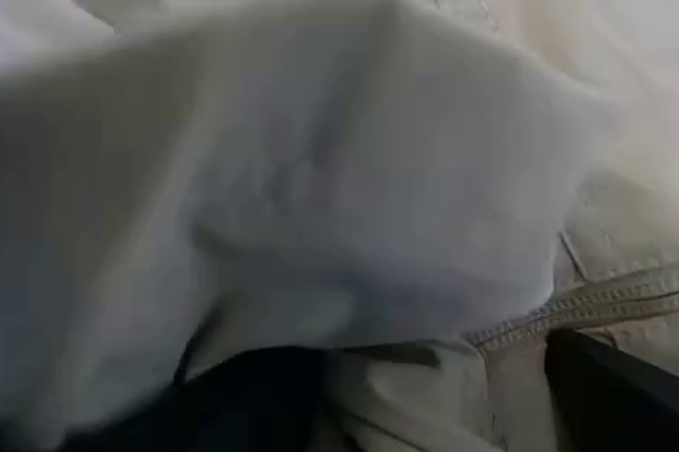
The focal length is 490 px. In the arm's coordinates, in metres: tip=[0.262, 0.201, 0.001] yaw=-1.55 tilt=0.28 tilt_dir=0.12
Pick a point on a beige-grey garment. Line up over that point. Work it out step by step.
Beige-grey garment: pixel (407, 377)
Spot straight below the gripper: (439, 357)
Error right in the image ≈ -0.007 m
Error up in the image ≈ 0.001 m
Image right, in the arm's axes = (cos(yaw), sin(yaw)) = (cos(-1.55), sin(-1.55)) = (0.021, -1.000)
Image up, in the arm's axes = (-sin(yaw), cos(yaw)) = (1.000, 0.021)
Move = error right · image right + error up · image up = -0.007 · (0.021, -1.000) + 0.001 · (1.000, 0.021) = (0.001, 0.007) m
New position = tip + move = (0.262, 0.201) + (0.001, 0.007) = (0.263, 0.208) m
Distance to move = √(0.001² + 0.007²) = 0.007 m
Lined up before the move (within 0.02 m)? 0.007 < 0.02, so yes
